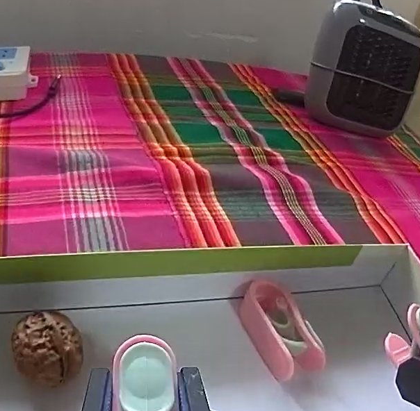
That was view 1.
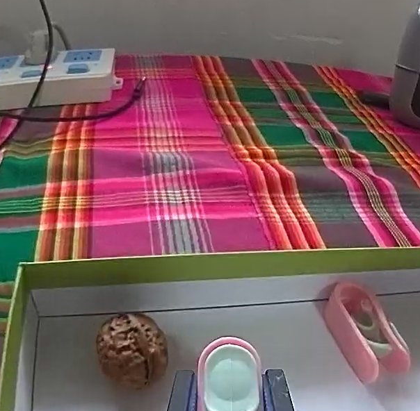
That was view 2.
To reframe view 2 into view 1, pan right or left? Right
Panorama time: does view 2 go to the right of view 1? No
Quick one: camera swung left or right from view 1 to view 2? Left
